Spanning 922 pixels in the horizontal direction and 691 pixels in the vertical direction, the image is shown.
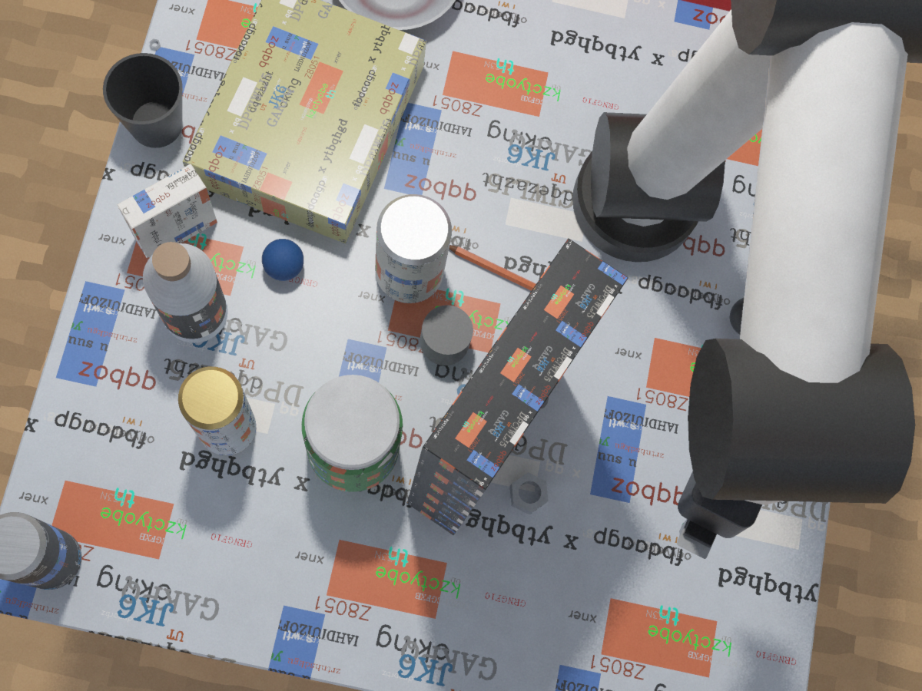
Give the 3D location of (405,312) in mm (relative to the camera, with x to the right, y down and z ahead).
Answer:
(-53, -32, 1160)

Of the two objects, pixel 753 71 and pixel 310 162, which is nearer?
pixel 753 71

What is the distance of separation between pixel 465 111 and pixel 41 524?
0.568 m

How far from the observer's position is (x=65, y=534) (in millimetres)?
1043

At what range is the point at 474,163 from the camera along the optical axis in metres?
1.205

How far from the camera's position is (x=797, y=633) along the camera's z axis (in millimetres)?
1112

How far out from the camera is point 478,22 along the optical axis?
1.246 meters

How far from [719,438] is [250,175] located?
0.593 metres

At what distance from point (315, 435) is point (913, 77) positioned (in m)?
1.650

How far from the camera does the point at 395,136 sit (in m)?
1.206

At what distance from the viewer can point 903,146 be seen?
7.158 feet

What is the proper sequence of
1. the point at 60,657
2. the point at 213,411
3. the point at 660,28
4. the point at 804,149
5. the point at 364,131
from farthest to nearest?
the point at 60,657 → the point at 660,28 → the point at 364,131 → the point at 213,411 → the point at 804,149

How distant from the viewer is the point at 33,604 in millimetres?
1065

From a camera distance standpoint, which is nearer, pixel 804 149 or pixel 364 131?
pixel 804 149

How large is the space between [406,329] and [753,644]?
0.433m

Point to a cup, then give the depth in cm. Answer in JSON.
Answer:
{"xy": [146, 98], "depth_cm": 118.3}

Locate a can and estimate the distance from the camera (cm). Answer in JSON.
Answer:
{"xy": [217, 410], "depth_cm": 98.7}

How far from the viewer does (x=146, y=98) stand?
118.3cm

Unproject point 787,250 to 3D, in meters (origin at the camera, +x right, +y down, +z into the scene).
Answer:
(0.181, -0.053, 0.672)
